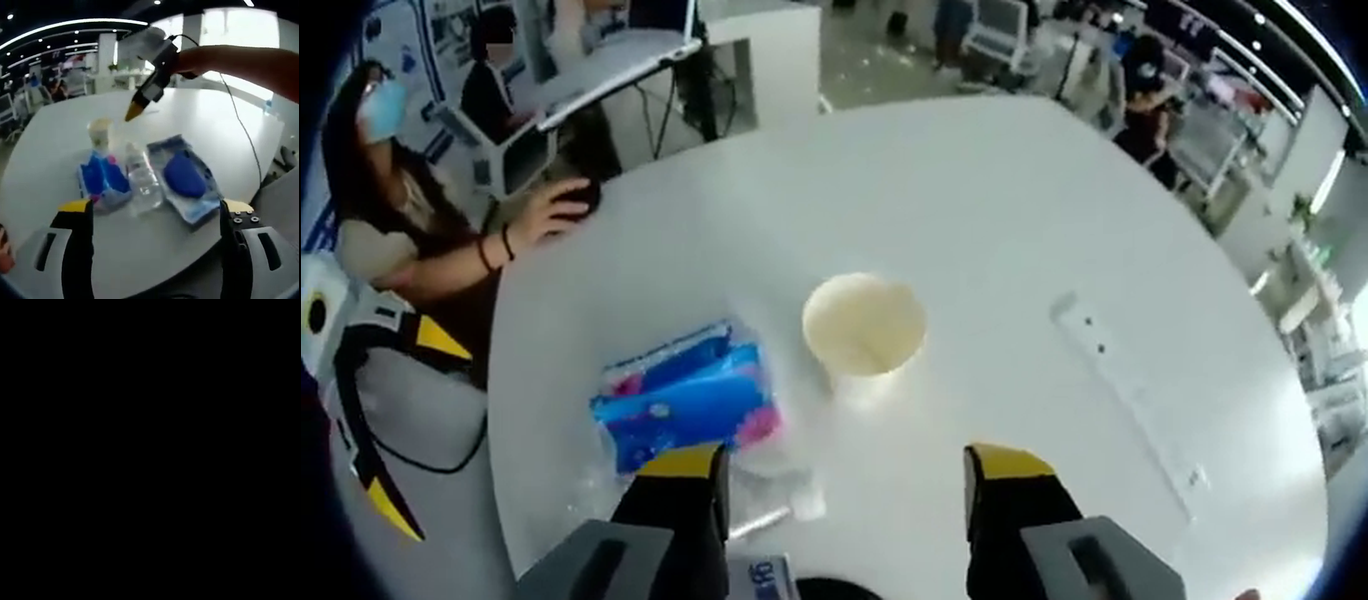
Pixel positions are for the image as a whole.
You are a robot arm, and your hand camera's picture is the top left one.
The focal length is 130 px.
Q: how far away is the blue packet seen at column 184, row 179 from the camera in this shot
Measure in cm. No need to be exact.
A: The blue packet seen at column 184, row 179 sits about 27 cm away.
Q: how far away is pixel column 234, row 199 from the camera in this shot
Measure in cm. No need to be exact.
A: Pixel column 234, row 199 sits about 24 cm away.
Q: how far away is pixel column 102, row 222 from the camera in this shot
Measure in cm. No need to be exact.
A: Pixel column 102, row 222 sits about 20 cm away.
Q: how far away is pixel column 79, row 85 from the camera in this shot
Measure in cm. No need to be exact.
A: Pixel column 79, row 85 sits about 245 cm away.
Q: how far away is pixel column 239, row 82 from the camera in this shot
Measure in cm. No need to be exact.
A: Pixel column 239, row 82 sits about 174 cm away.
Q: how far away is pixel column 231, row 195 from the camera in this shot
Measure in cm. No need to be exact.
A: Pixel column 231, row 195 sits about 25 cm away.
